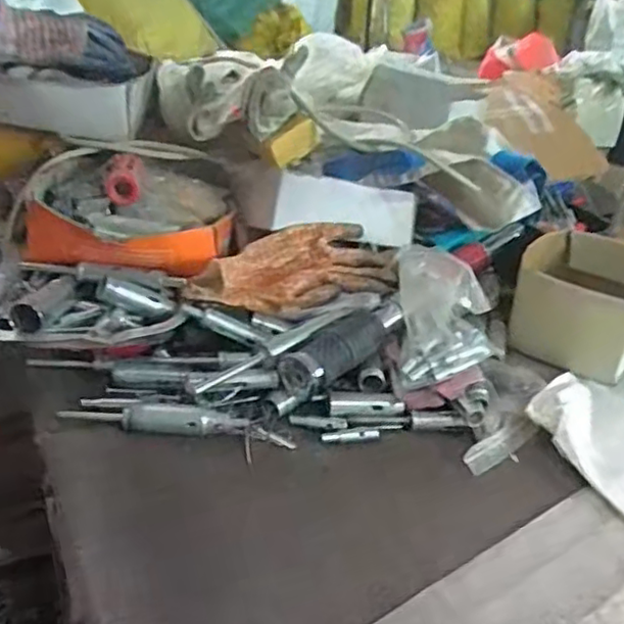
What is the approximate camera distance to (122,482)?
495 mm

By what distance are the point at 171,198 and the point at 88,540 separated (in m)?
0.34

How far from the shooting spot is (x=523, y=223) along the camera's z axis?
2.659 ft

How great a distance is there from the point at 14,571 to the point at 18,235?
1.356ft

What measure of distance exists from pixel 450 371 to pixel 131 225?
12.53 inches

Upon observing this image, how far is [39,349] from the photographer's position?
1.886 feet

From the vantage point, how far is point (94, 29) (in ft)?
2.17

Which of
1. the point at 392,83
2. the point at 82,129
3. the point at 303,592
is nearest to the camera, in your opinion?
the point at 303,592

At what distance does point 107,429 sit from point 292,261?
233mm

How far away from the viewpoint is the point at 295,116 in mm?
654

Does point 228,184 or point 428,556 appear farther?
point 228,184

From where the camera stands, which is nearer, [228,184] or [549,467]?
[549,467]

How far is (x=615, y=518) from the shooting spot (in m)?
0.51

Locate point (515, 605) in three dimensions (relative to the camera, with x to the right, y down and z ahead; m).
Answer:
(0.141, 0.203, 0.439)

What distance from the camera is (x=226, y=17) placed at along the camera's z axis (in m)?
2.34

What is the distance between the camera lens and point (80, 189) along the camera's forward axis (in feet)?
2.16

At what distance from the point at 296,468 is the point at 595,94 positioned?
0.80 meters

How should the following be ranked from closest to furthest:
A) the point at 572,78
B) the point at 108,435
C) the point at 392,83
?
the point at 108,435 → the point at 392,83 → the point at 572,78

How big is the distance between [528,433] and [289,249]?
286 mm

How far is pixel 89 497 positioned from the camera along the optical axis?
48.2 cm

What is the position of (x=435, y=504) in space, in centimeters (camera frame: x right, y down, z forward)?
(10.1, 15.6, 52.2)

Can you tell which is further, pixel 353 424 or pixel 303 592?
pixel 353 424

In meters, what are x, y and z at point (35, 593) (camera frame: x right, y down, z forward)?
(-0.333, 0.340, 0.789)
